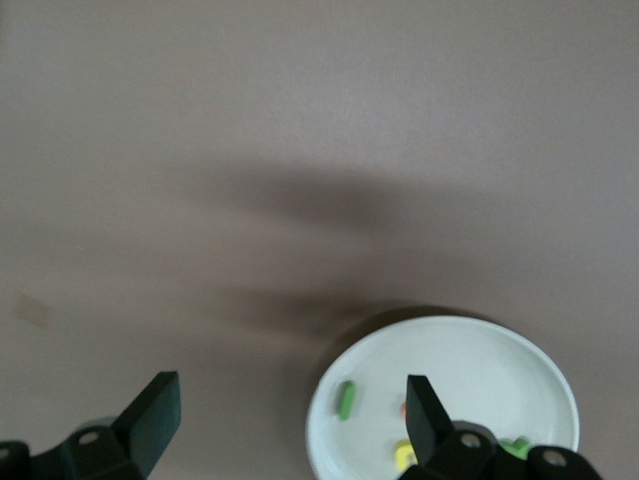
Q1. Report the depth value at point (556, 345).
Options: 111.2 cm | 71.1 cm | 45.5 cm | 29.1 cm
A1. 29.1 cm

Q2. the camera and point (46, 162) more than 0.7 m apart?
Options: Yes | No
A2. No

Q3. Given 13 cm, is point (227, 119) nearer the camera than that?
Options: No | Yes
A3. No

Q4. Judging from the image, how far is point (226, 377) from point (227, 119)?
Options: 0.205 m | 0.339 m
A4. 0.205 m

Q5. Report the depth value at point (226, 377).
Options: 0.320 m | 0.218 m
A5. 0.320 m

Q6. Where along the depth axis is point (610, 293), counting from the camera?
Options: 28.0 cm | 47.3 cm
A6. 28.0 cm

